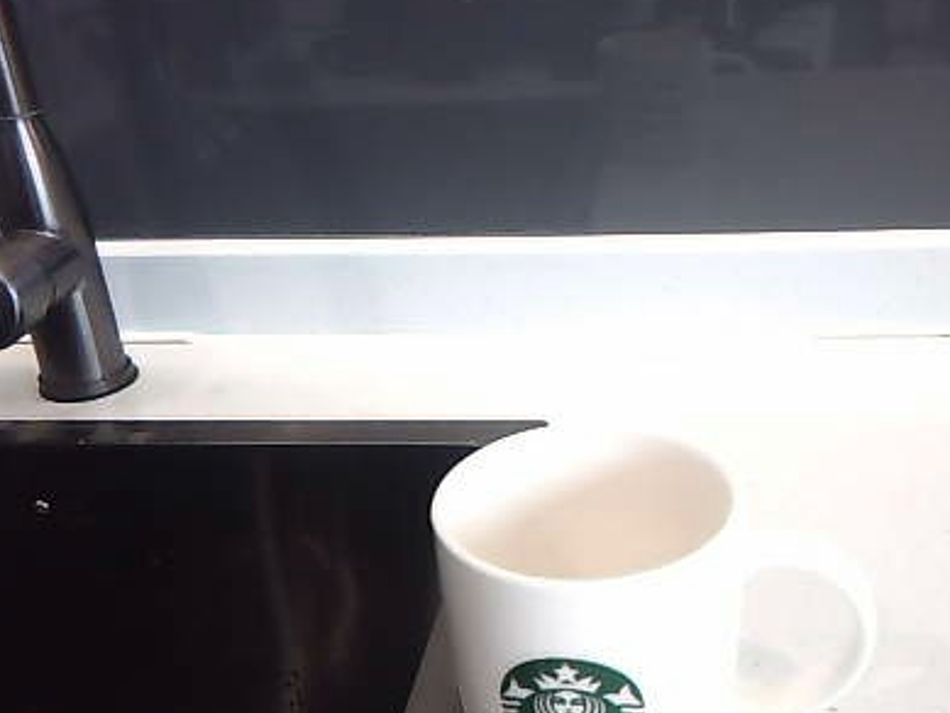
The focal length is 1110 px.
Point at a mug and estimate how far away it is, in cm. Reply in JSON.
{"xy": [599, 553], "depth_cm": 35.0}
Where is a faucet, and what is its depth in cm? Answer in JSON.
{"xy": [30, 279], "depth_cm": 51.6}
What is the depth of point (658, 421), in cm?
53.4
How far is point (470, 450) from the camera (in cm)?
51.2
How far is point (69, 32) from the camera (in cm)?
58.7
